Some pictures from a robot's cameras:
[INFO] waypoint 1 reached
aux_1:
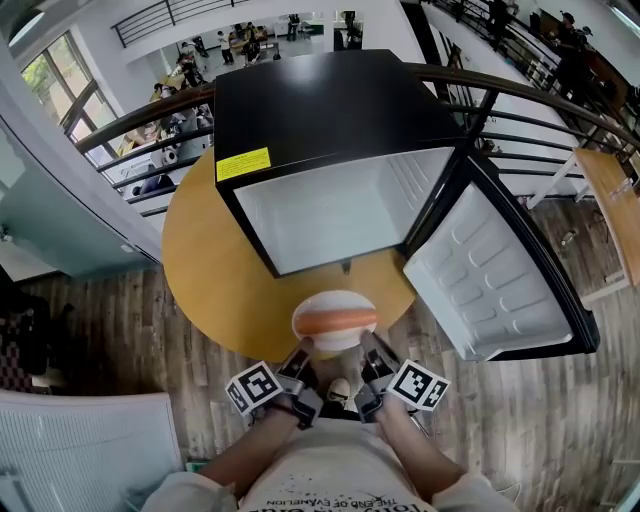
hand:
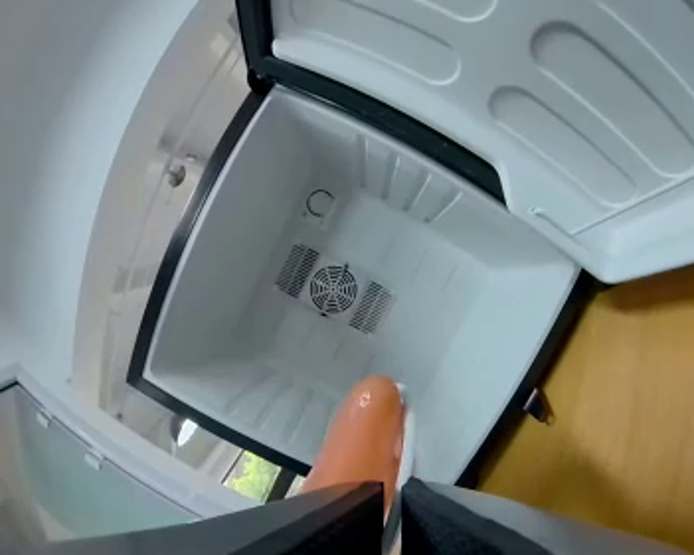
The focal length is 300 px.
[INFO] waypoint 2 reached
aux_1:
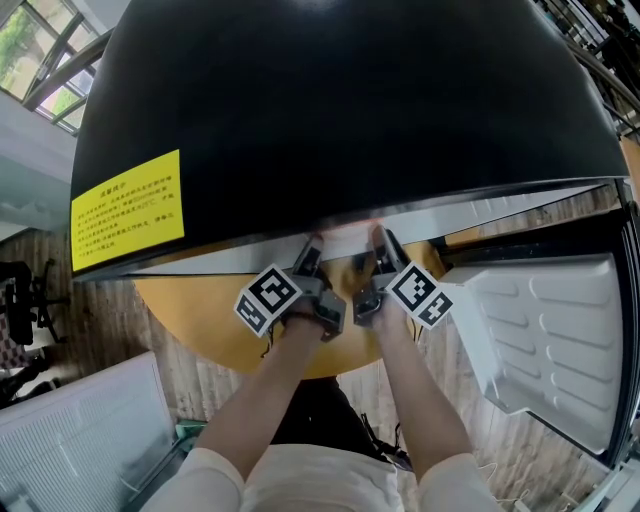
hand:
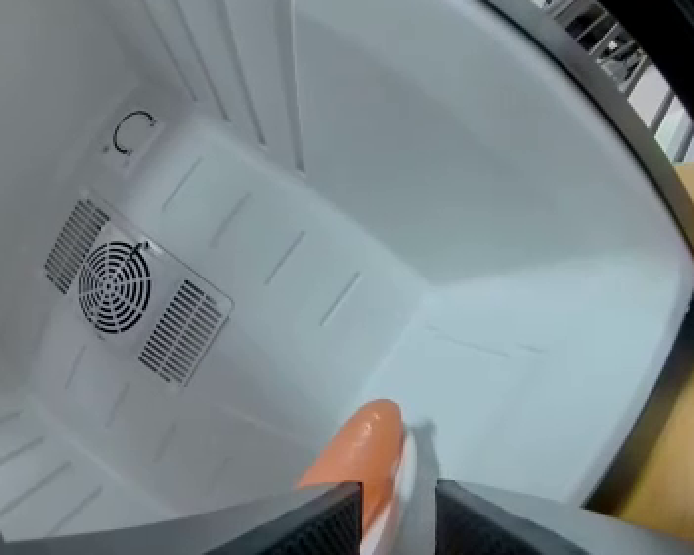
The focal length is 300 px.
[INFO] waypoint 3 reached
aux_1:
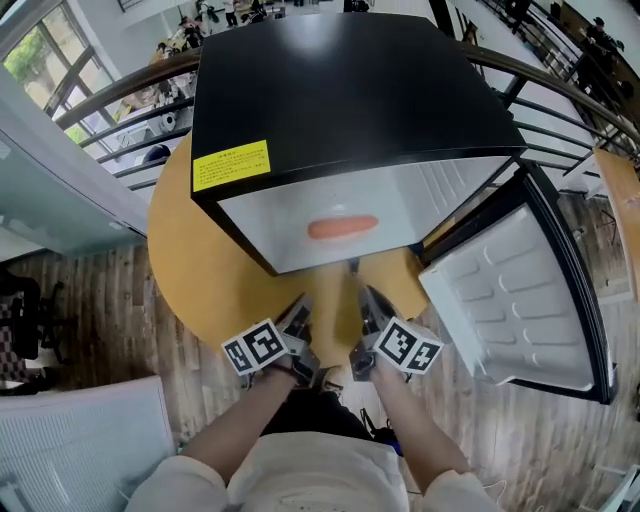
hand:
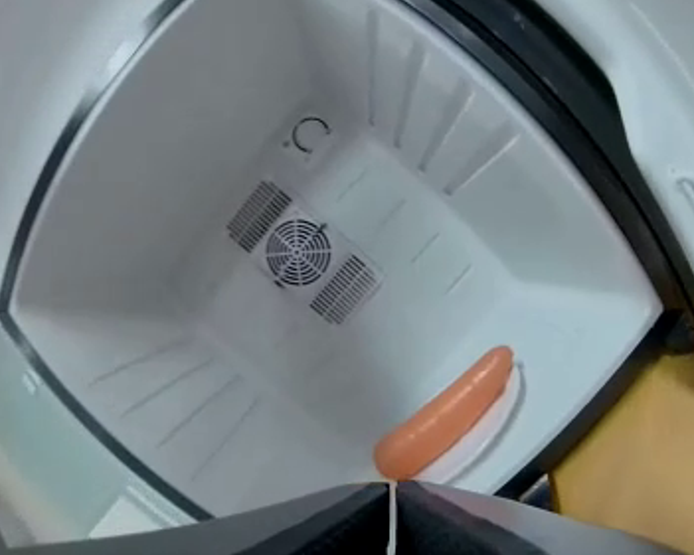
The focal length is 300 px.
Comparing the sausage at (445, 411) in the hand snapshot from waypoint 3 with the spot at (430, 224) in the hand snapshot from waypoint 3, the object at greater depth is the spot at (430, 224) in the hand snapshot from waypoint 3.
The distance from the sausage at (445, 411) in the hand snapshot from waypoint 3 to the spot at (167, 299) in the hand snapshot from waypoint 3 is 381 millimeters.
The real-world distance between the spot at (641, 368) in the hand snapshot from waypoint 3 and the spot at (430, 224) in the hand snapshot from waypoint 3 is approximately 283 millimeters.
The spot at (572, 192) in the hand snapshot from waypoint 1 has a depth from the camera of 216 millimeters.
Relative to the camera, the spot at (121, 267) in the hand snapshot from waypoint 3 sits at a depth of 307 millimeters.
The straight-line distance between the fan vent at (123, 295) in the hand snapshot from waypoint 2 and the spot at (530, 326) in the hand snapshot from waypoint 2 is 314 millimeters.
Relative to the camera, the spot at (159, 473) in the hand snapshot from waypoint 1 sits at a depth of 991 millimeters.
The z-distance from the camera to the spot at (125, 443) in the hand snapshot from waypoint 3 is 196 millimeters.
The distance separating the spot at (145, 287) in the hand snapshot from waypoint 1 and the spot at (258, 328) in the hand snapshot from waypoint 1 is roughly 3511 millimeters.
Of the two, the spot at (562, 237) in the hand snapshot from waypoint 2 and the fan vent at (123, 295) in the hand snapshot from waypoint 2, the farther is the fan vent at (123, 295) in the hand snapshot from waypoint 2.
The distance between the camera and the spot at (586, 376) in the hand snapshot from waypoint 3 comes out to 173 millimeters.
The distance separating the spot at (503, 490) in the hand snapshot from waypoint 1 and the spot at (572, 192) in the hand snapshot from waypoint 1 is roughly 340 millimeters.
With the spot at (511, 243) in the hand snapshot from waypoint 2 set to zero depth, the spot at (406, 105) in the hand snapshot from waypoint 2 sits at -24 millimeters.
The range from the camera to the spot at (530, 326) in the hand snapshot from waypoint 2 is 118 millimeters.
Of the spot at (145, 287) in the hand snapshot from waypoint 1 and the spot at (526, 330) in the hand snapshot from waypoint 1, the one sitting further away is the spot at (145, 287) in the hand snapshot from waypoint 1.
